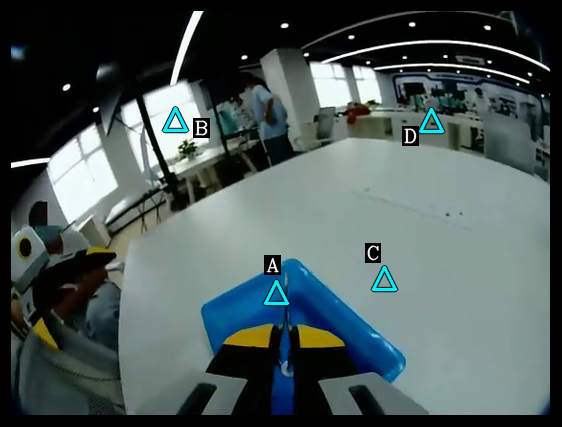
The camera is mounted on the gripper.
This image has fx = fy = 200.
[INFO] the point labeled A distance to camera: 22.5 centimetres
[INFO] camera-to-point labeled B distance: 346.9 centimetres
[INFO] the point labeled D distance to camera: 165.3 centimetres
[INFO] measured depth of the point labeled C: 22.3 centimetres
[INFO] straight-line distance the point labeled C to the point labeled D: 244.0 centimetres
